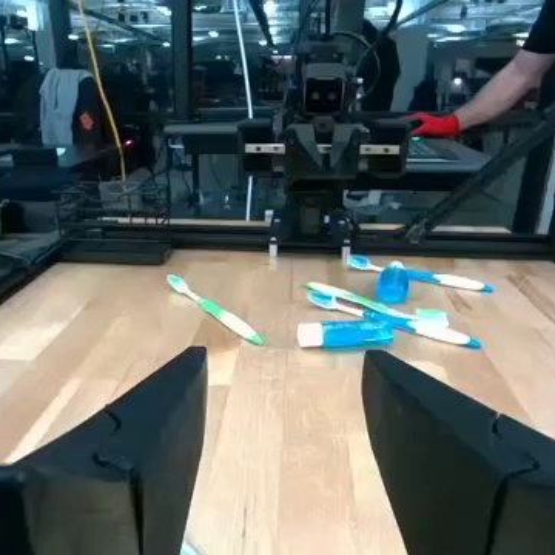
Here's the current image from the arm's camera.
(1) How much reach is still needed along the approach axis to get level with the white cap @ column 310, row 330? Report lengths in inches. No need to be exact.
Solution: I'd say 14 in.
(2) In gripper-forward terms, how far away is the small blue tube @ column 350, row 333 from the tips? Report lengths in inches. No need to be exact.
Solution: 14 in more.
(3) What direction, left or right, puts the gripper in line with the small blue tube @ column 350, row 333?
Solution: I'd say right.
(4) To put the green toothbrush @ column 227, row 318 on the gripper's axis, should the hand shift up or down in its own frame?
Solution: The gripper should go down.
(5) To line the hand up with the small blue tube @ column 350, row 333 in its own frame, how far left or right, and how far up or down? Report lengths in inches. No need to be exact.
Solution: You'd move 4 in right and 6 in down.
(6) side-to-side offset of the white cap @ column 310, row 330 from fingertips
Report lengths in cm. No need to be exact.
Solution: Roughly 6 cm right.
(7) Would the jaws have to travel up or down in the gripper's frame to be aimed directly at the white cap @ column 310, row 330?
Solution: It's down in the gripper's frame.
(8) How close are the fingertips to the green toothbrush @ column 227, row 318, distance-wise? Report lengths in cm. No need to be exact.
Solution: Looks like 43 cm.
